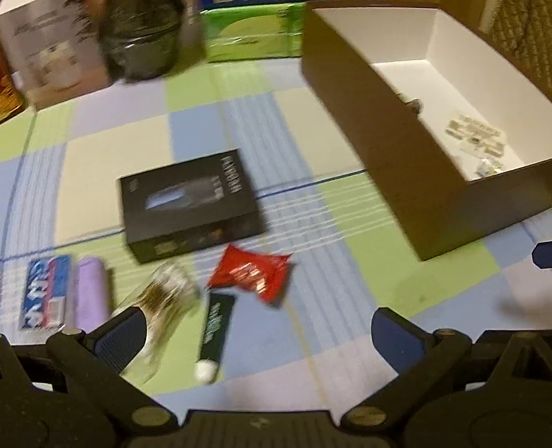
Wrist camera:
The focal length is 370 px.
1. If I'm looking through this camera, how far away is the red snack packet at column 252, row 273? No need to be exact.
31 centimeters.
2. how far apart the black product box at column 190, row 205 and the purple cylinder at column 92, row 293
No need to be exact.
12 centimeters.
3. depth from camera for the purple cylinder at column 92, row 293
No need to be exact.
29 centimeters.
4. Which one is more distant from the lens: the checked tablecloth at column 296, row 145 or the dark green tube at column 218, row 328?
The checked tablecloth.
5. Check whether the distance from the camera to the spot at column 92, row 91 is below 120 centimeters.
Yes.
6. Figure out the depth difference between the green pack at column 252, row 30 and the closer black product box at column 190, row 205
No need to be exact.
17 centimeters.
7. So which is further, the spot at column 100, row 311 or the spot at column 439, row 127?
The spot at column 439, row 127.
